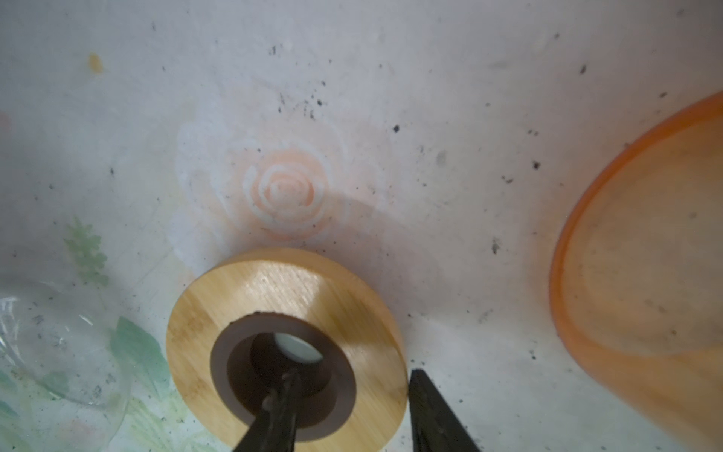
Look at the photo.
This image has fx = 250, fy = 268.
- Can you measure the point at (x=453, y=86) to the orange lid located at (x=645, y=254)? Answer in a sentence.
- Between the point at (x=453, y=86) and the orange lid located at (x=645, y=254), the distance is 4 inches.
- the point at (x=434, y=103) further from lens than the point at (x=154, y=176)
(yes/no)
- No
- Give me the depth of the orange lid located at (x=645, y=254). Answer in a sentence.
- The z-distance from the camera to the orange lid located at (x=645, y=254) is 4 inches.
